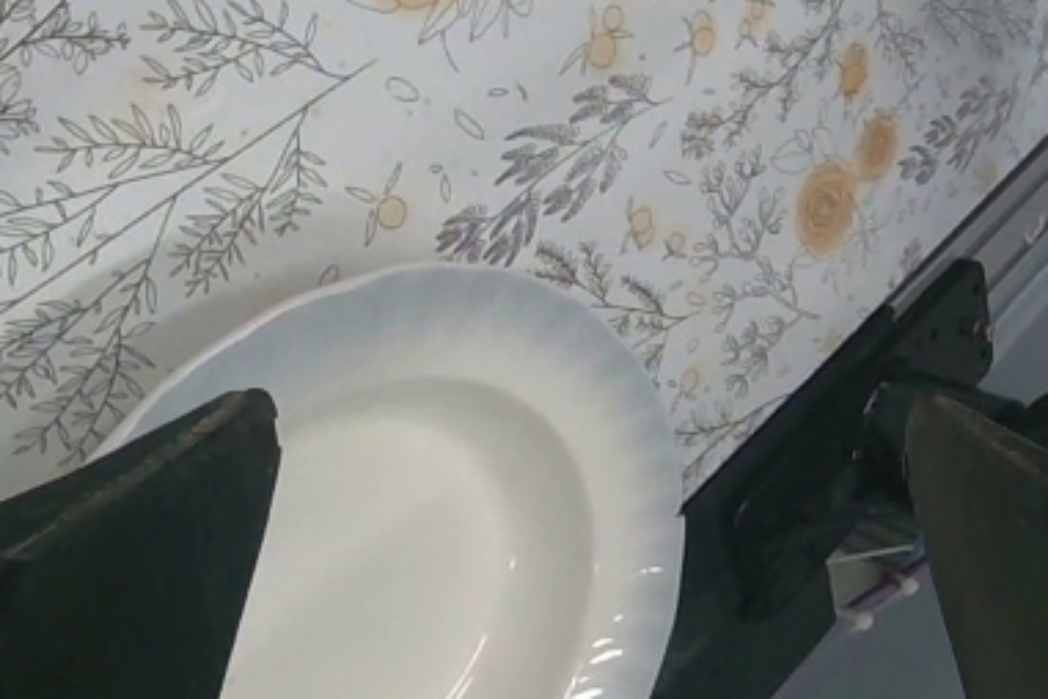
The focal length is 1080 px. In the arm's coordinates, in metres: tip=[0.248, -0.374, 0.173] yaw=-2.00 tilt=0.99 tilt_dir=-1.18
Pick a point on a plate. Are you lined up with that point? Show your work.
Plate: at (452, 637)
Where the gripper would land, going straight down: (135, 270)
Gap right in the picture ≈ 0.083 m
Gap up in the picture ≈ -0.125 m
Picture right, in the arm's axes = (cos(yaw), sin(yaw)) = (cos(-2.00), sin(-2.00)) = (-0.416, -0.909)
Picture up, in the arm's axes = (-sin(yaw), cos(yaw)) = (0.909, -0.416)
Move = gap right × picture right + gap up × picture up = 0.083 × (-0.416, -0.909) + (-0.125) × (0.909, -0.416) = (-0.148, -0.023) m
Goal = tip + move = (0.248, -0.374) + (-0.148, -0.023) = (0.100, -0.397) m
Distance to move = √((-0.148)² + (-0.023)²) = 0.150 m
Lined up (within 0.02 m)? 0.150 ≥ 0.02, so no
